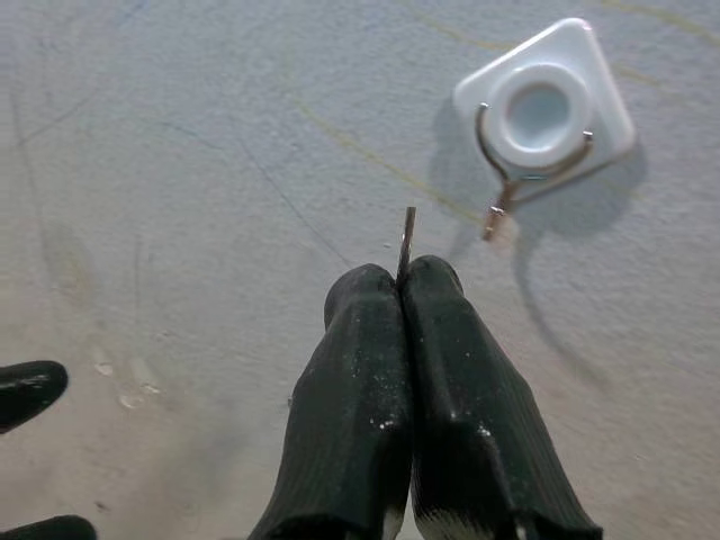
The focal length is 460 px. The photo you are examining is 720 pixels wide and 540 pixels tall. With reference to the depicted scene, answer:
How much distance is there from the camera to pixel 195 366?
257mm

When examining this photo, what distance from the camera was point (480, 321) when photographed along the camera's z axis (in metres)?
0.075

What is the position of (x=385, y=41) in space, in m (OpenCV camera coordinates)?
(0.010, -0.078, 0.161)

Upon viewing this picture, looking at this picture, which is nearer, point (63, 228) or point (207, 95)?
point (207, 95)

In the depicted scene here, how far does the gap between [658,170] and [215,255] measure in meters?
0.184

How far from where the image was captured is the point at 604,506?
0.173 m

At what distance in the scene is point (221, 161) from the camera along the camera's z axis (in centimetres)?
20.7

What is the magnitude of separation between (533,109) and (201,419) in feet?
0.769

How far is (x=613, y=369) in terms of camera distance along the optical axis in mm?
158

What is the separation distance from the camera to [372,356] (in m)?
0.065

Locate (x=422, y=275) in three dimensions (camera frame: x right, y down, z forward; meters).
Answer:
(0.014, 0.003, 0.098)

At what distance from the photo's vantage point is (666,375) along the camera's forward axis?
15.1 centimetres

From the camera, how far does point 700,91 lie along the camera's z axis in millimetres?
127

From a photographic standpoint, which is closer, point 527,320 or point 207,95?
point 527,320

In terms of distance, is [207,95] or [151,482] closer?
[207,95]

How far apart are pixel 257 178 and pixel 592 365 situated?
0.152 m

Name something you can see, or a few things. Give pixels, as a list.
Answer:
- thin metal key ring (406,234)

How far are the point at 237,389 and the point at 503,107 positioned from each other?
0.624ft
